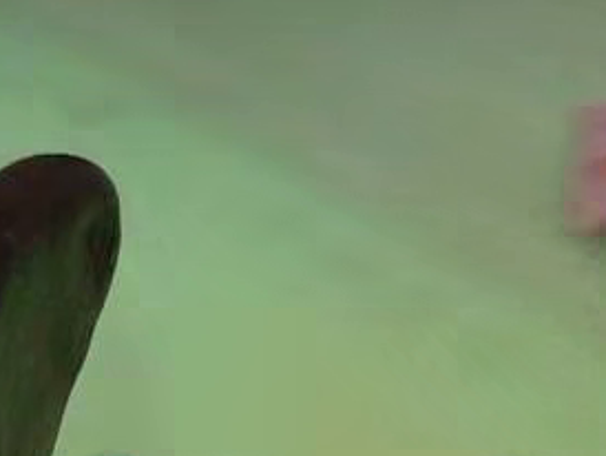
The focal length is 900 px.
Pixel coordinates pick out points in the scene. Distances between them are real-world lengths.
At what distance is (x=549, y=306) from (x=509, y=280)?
0.013 m

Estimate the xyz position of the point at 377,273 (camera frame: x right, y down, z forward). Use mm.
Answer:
(19, 11, 230)

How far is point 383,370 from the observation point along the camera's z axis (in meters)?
0.201

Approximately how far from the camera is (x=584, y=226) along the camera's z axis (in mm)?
248

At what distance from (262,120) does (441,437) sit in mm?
144

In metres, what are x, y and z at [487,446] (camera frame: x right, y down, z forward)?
(0.037, 0.043, 0.184)

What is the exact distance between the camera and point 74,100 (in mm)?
311

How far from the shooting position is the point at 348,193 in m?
0.263

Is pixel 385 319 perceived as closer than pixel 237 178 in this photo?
Yes

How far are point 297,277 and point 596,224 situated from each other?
8.7cm

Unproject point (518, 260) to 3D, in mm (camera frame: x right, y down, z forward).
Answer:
(57, 8, 236)

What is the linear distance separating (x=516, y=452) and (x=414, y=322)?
0.043 m

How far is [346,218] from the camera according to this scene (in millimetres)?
252

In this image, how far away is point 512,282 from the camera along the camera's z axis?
229mm

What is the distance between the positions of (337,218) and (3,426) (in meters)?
0.183

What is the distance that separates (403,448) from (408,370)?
0.022 meters

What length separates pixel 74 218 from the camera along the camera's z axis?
8.9 centimetres

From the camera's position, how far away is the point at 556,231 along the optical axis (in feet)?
0.813

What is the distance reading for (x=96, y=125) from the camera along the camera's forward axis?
295 mm
